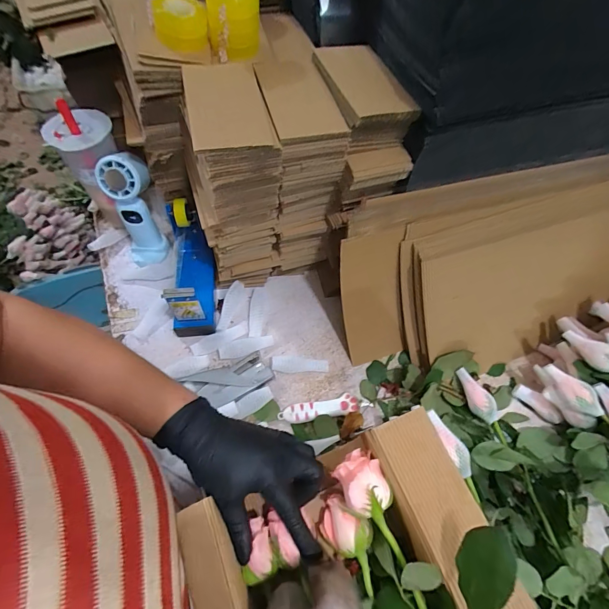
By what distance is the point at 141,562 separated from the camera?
16.9 cm

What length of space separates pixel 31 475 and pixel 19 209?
56.39 inches

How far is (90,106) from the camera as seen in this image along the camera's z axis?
0.52 m

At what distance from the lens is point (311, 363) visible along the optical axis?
0.55 meters

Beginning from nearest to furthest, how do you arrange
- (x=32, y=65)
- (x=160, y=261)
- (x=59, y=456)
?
(x=59, y=456) → (x=160, y=261) → (x=32, y=65)

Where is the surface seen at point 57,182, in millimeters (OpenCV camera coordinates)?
(-1448, -718, 2026)

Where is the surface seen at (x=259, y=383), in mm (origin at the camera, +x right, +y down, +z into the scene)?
(-67, 117, 511)

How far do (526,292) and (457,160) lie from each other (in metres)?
0.24

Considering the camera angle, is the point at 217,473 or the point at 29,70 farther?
the point at 29,70

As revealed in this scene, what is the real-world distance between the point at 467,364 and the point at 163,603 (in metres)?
0.49

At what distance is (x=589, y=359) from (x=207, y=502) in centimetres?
51.4

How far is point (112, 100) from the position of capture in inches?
20.17

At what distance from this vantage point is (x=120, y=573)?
0.519 ft

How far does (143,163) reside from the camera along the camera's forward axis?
1.721ft

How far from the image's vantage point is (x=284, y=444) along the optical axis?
0.33 m

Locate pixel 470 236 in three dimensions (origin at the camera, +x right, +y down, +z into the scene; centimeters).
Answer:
(23.4, -9.6, 48.7)

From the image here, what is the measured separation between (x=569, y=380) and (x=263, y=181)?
48.7cm

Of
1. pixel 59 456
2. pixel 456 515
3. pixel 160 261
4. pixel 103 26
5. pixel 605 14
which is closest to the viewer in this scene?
pixel 59 456

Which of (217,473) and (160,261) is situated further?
(160,261)

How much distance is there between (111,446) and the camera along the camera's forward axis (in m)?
0.19

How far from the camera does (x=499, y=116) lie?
0.41 metres

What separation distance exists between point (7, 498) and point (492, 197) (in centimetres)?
58.6

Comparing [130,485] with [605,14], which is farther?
[605,14]
